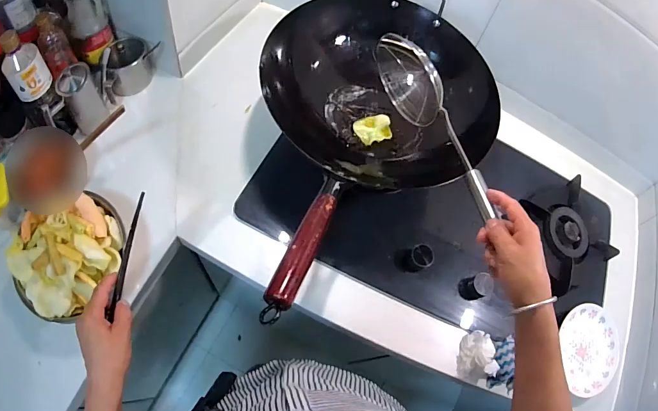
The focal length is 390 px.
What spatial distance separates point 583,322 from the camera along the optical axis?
635mm

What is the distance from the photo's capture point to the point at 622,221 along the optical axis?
781 mm

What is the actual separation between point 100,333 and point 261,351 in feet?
3.298

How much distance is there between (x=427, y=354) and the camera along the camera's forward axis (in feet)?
1.950

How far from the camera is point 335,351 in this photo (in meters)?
1.240

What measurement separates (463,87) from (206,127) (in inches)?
18.51

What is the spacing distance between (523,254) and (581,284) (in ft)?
1.530

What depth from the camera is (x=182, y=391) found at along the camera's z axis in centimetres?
116.1

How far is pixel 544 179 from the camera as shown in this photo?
781 mm

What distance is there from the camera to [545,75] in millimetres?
710

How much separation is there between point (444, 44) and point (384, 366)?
103.7 centimetres

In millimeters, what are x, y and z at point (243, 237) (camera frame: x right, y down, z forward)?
(-140, 54, 636)

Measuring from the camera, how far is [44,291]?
18.11 inches

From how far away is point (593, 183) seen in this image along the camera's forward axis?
2.729 ft

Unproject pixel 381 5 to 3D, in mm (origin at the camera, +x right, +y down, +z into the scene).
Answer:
(104, -380, 676)

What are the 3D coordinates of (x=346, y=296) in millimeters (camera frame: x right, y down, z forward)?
(29, 146, 623)

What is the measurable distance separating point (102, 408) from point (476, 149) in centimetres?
58.3

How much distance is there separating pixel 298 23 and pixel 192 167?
31.7cm
